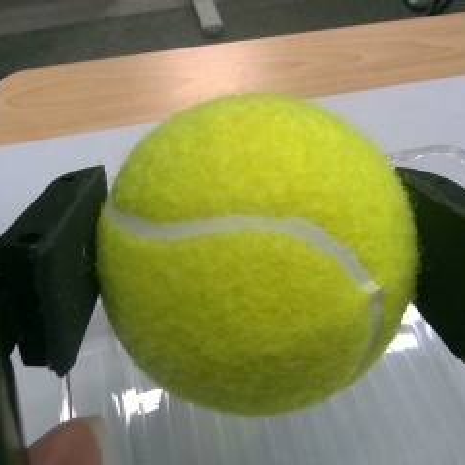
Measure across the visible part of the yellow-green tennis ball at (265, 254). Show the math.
Physical size: about 6.7 cm
Opposite edges: (97, 254), (415, 254)
Size in pixels = 415 - 97 = 318 px
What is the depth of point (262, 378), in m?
0.079
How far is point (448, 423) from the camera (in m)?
0.183
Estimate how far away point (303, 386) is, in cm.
8.1
